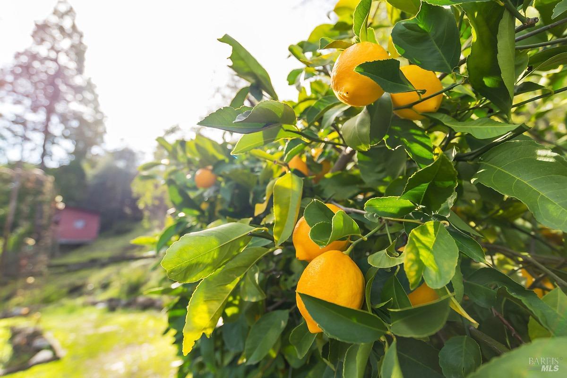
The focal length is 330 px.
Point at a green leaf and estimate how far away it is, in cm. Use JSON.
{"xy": [215, 296], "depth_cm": 34.5}
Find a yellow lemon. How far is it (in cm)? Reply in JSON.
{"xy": [330, 284], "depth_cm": 29.3}
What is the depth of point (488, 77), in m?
0.305
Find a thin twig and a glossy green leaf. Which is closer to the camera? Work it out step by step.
Thin twig: pixel (507, 325), depth: about 33.9 cm
Glossy green leaf: pixel (486, 54), depth: about 29.7 cm
Compare the depths: 29.7 < 33.9
Answer: glossy green leaf
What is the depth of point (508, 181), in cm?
28.8
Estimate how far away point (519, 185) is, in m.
0.282
